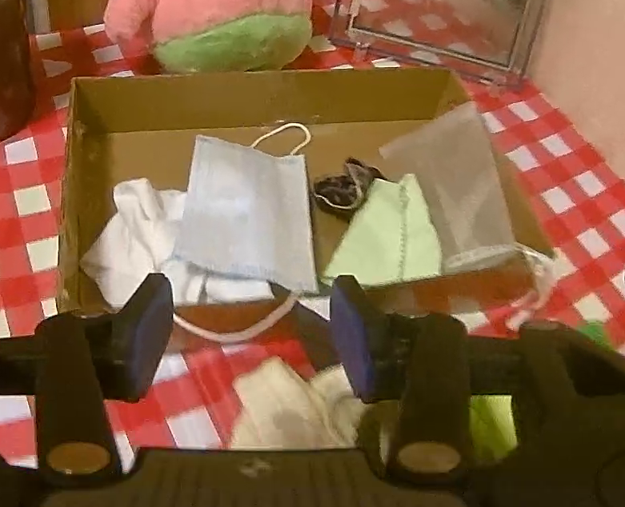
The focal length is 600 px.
Q1. The point at (514,39) to the point at (68,439), how far? (Unit: centimeters) Just the number.
A1. 62.4

Q2. What's the as-the-crow-flies distance from the point at (454,423) to the point at (33,131)? (Unit: centimeters) Just the number.
A2. 50.3

Q3. What distance is the point at (33,131) from the camera at? (Unit: centimeters) Just the number.
A3. 48.1

Q4. Estimate the distance from the camera to the point at (454,423). (Unit: centimeters) Just the number.
A4. 7.4

Q5. Under 30 centimeters from the camera, the point at (514,39)? Return a boolean.
A5. false

Q6. How far is the point at (68,439) from me, looking through this camera? (Unit: centimeters) Just the number.
A6. 6.6

Q7. Which is the more distant of the point at (580,432) and the point at (184,59)?
A7. point at (184,59)

